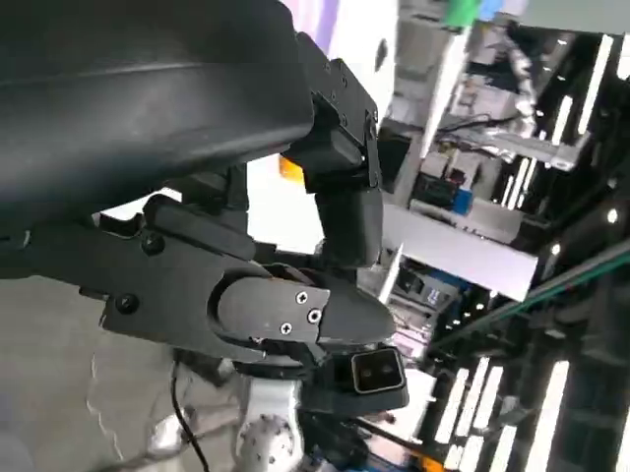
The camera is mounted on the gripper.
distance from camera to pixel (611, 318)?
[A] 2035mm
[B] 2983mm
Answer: B
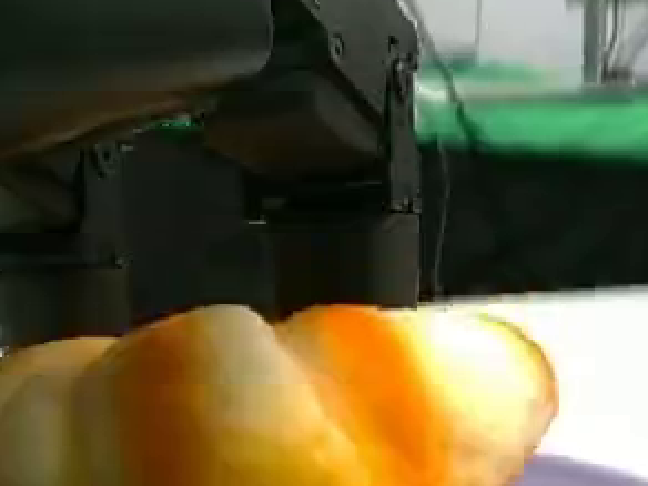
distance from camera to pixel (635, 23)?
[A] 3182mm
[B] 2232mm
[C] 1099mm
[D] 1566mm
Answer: D
